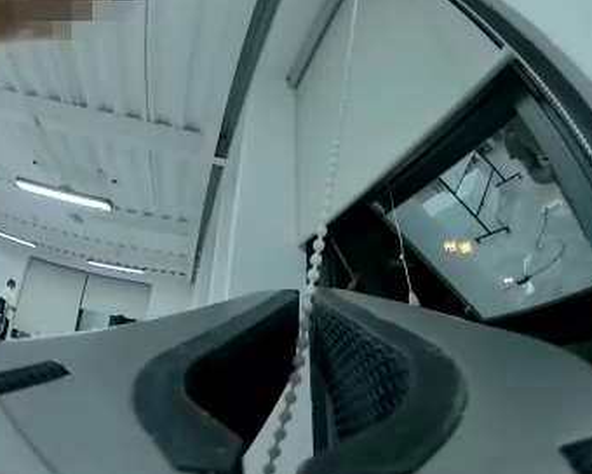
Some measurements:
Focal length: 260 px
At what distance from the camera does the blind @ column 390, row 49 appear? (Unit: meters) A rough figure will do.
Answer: 0.50 m
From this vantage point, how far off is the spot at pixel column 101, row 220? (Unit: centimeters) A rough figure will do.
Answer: 312 cm
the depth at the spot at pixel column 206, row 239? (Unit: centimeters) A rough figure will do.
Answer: 350 cm
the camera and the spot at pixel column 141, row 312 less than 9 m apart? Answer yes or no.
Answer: yes
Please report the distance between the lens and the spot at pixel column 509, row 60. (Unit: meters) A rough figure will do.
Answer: 0.25 m
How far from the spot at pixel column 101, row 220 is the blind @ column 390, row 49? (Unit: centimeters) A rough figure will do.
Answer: 386 cm
